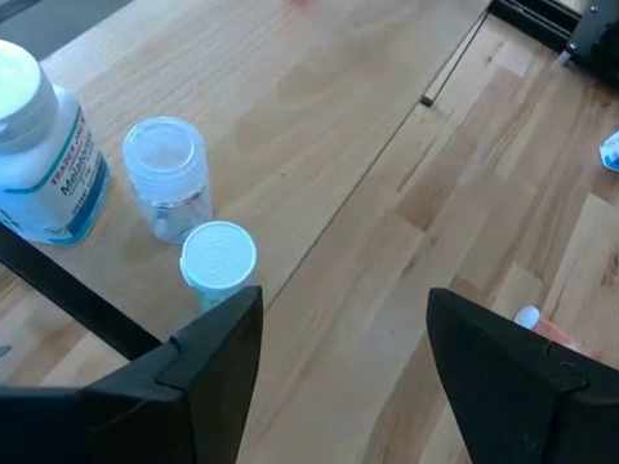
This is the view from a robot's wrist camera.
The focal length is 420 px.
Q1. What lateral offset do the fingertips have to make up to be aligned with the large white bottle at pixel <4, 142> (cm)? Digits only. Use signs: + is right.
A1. -11.6

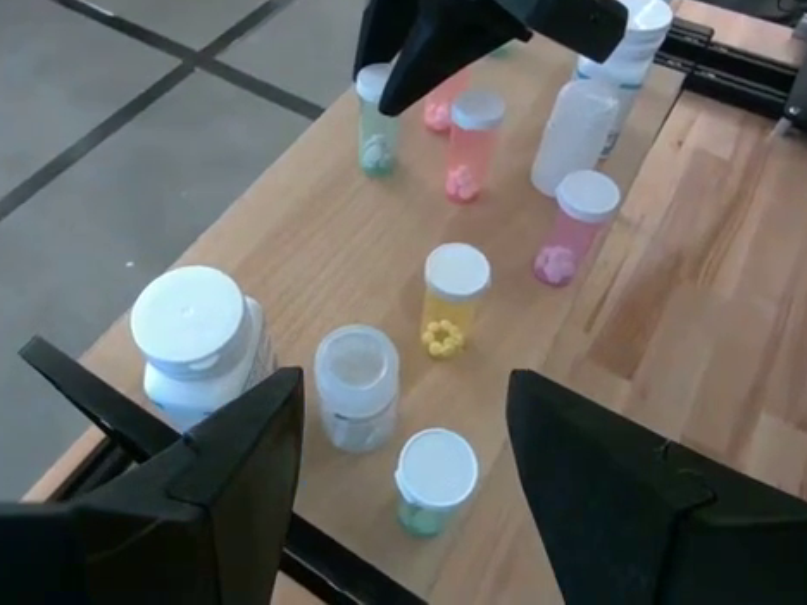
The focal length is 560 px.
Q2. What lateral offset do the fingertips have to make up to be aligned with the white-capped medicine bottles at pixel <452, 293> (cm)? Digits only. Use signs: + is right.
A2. +2.4

